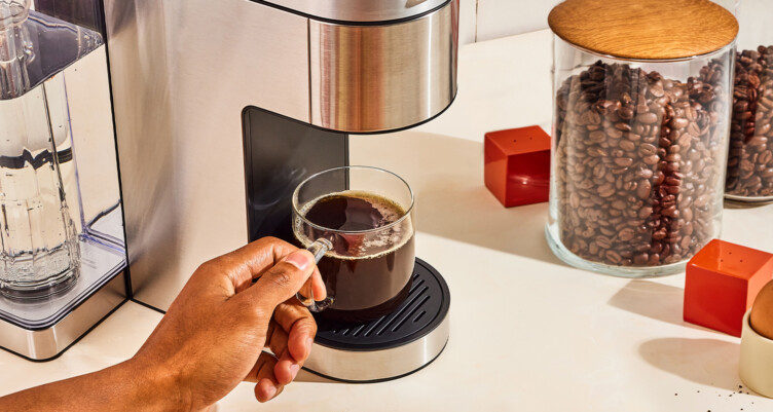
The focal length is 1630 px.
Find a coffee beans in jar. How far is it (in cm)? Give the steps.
Location: (639, 162)
Edges: (619, 265), (656, 72)
Size in pixels = √((656 − 619)² + (265 − 72)²) = 197 px
True size ≈ 14.5 cm
Depth = focal length × true size / size in pixels = 1630 × 14.5 / 197 = 120.0 cm
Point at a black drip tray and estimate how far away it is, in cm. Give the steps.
Location: (397, 322)
Edges: (318, 343), (448, 292)
Size in pixels = √((448 − 318)² + (343 − 292)²) = 140 px
True size ≈ 9.7 cm
Depth = focal length × true size / size in pixels = 1630 × 9.7 / 140 = 112.9 cm
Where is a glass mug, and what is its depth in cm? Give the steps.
Location: (357, 240)
Edges: (346, 166), (369, 319)
Size in pixels = √((369 − 346)² + (319 − 166)²) = 155 px
True size ≈ 10.5 cm
Depth = focal length × true size / size in pixels = 1630 × 10.5 / 155 = 110.4 cm
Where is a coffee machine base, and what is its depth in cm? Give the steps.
Location: (387, 336)
Edges: (317, 374), (450, 302)
Size in pixels = √((450 − 317)² + (374 − 302)²) = 151 px
True size ≈ 10.4 cm
Depth = focal length × true size / size in pixels = 1630 × 10.4 / 151 = 112.3 cm
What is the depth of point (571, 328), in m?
1.17
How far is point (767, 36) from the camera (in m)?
1.28
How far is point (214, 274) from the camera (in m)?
1.03
